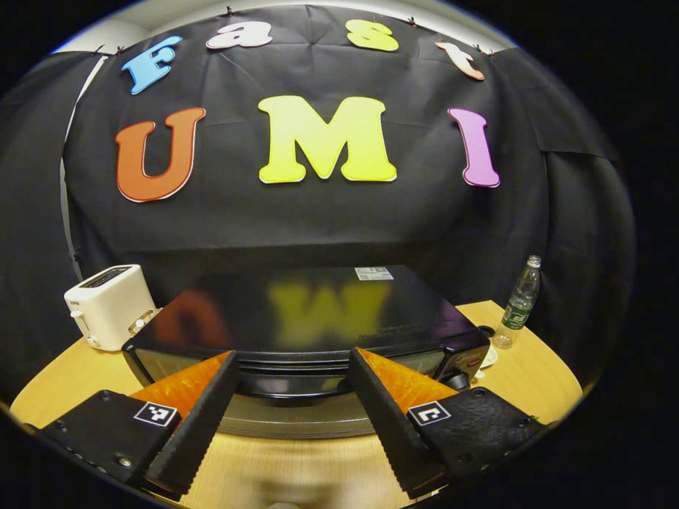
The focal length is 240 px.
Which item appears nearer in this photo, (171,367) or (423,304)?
(171,367)

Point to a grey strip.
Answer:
[292, 425]

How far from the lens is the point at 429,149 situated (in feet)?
1.79

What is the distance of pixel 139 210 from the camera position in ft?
1.42

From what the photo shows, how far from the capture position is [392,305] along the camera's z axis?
21.7 cm

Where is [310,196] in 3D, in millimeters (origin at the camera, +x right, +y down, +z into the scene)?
(-64, -150, 519)

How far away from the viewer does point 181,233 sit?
1.546 ft

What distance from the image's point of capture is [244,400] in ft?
0.39

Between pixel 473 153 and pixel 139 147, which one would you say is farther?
pixel 473 153

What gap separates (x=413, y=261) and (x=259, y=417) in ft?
1.74

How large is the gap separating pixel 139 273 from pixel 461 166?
0.90m

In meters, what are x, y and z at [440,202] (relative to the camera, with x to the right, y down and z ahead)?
(0.271, -0.156, 0.568)

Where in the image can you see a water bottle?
(520, 304)

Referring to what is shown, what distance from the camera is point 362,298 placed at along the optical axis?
233 mm

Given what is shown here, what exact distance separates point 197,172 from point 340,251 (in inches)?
16.19

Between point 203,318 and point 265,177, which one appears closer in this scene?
point 203,318

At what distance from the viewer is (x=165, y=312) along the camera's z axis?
180mm

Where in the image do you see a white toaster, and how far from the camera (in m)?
[109,306], 0.268 m

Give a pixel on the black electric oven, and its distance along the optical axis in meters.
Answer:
(299,316), 0.194 meters

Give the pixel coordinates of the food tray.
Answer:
(487, 357)

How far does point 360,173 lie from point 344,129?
0.452ft

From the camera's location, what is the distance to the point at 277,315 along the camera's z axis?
0.19 m
